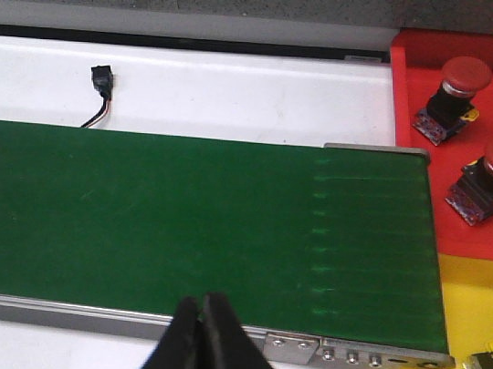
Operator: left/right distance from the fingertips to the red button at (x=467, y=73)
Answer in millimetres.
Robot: 211 millimeters right
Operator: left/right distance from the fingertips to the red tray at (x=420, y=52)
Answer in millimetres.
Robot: 216 millimeters right
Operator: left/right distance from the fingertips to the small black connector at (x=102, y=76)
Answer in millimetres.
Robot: 109 millimeters left
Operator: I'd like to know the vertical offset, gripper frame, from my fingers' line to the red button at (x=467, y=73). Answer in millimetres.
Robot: 45 millimeters up
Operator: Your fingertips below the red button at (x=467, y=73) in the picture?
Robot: yes
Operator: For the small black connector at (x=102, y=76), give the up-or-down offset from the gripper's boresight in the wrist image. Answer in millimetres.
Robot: 34 millimeters up
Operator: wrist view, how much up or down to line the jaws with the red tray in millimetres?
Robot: 58 millimeters up
